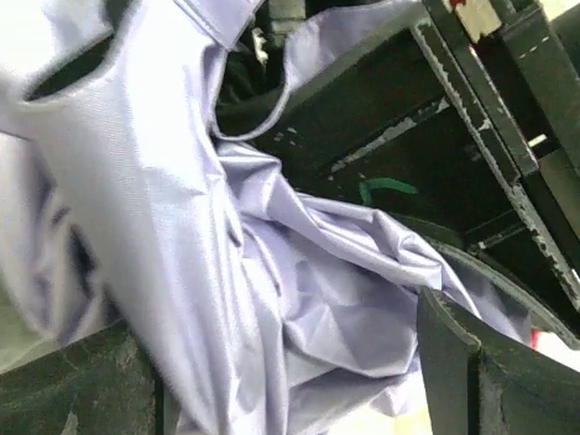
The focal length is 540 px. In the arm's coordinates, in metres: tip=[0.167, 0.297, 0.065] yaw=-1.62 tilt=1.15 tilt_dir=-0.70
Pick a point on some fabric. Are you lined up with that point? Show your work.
Fabric: at (261, 278)
Spot straight below the gripper: (306, 300)
Error right in the image ≈ -0.019 m
Error up in the image ≈ 0.008 m
Image right, in the arm's axes = (cos(yaw), sin(yaw)) = (cos(-1.62), sin(-1.62)) = (-0.049, -0.999)
Image up, in the arm's axes = (-sin(yaw), cos(yaw)) = (0.999, -0.049)
Move = error right × image right + error up × image up = -0.019 × (-0.049, -0.999) + 0.008 × (0.999, -0.049) = (0.009, 0.019) m
Goal = tip + move = (0.167, 0.297) + (0.009, 0.019) = (0.176, 0.316) m
Distance to move = √(0.009² + 0.019²) = 0.021 m
Lined up (within 0.02 m)? 0.021 ≥ 0.02, so no
